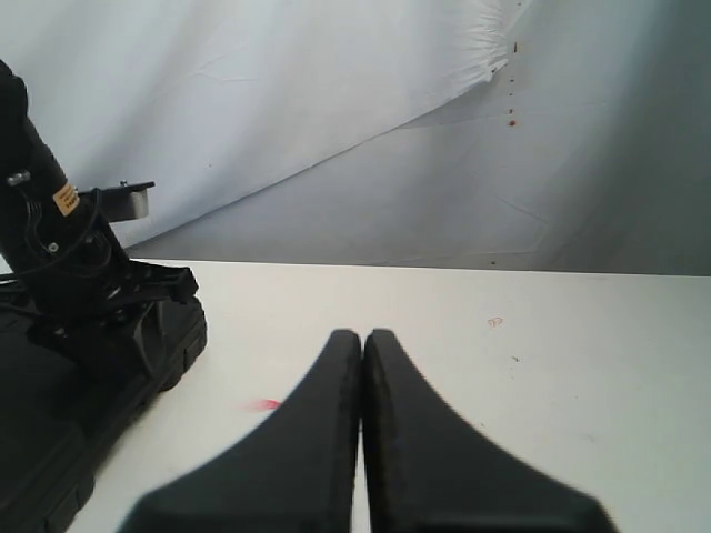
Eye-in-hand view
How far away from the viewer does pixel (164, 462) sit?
41.0cm
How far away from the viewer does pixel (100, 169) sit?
100.8cm
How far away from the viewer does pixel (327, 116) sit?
90.7cm
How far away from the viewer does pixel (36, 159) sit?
34.0cm
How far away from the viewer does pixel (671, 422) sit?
43.5cm
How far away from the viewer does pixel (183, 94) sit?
92.6cm
